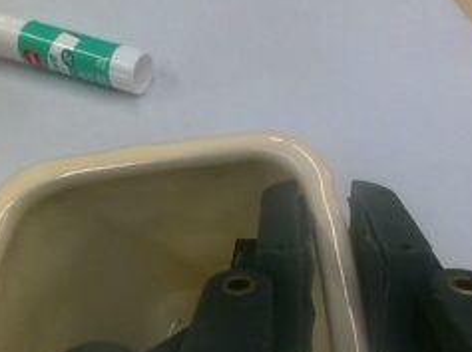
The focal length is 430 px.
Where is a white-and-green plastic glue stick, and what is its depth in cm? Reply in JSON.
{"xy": [108, 64], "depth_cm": 23.7}
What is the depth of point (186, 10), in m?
0.296
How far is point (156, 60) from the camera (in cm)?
27.0
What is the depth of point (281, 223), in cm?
8.6
